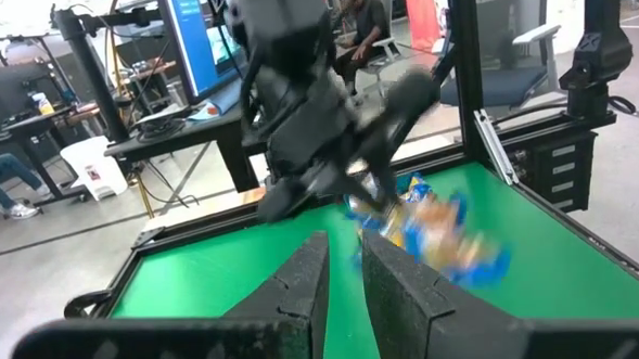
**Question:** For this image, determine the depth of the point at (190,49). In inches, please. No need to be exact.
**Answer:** 34in

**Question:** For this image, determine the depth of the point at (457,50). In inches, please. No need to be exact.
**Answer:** 24in

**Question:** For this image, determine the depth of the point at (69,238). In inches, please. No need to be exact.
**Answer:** 121in

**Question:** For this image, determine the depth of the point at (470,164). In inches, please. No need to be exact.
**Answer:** 28in

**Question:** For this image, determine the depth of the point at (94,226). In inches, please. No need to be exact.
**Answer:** 125in

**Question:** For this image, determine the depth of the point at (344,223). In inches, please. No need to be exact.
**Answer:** 25in

